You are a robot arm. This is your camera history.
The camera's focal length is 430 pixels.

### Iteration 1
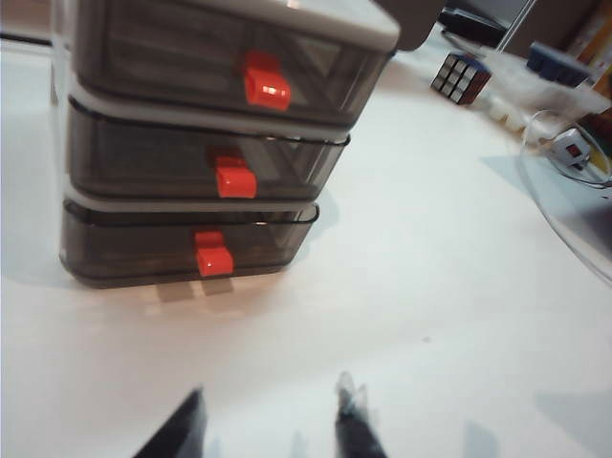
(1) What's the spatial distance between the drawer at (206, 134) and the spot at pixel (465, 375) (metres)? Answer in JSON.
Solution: {"result_m": 0.215}

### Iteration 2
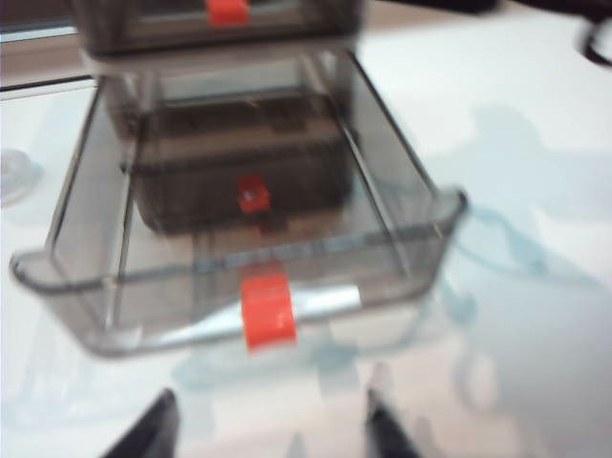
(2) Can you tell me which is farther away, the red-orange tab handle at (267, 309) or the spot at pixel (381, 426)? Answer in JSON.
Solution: {"result": "red-orange tab handle at (267, 309)"}
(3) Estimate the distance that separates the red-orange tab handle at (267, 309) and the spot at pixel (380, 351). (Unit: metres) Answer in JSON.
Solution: {"result_m": 0.098}
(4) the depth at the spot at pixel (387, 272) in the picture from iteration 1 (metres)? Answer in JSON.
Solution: {"result_m": 0.323}

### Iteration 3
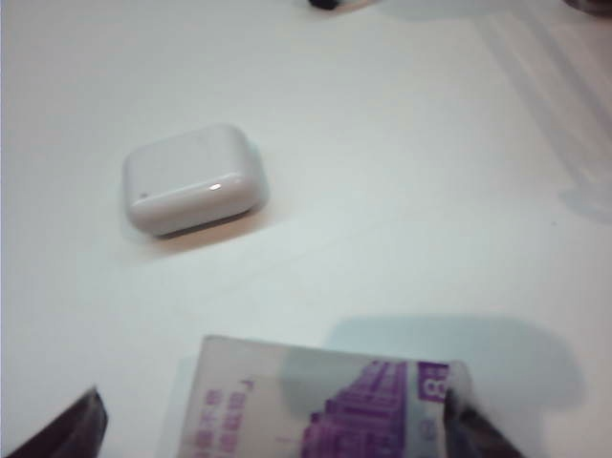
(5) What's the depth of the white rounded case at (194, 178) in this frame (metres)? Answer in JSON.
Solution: {"result_m": 0.177}
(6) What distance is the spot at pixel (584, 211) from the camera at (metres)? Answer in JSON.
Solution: {"result_m": 0.170}
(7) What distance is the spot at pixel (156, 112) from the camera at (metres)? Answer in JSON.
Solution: {"result_m": 0.227}
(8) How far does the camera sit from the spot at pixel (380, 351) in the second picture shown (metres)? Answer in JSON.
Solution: {"result_m": 0.206}
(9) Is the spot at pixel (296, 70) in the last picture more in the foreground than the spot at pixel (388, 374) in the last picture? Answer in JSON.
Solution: {"result": false}
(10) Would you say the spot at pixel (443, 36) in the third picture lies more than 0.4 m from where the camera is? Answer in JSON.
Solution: {"result": false}
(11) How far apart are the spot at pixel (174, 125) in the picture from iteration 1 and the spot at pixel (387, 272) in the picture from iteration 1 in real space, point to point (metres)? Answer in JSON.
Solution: {"result_m": 0.195}
